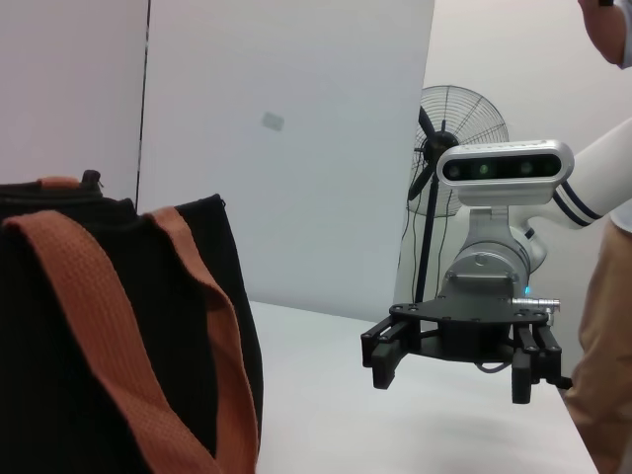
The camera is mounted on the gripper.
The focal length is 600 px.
the spot at (583, 89) behind the spot at (356, 432) (depth) (meters):
1.6
the spot at (412, 253) behind the spot at (329, 89) (depth) (meters):
1.5
viewer distance to the spot at (599, 69) (meters):
2.1
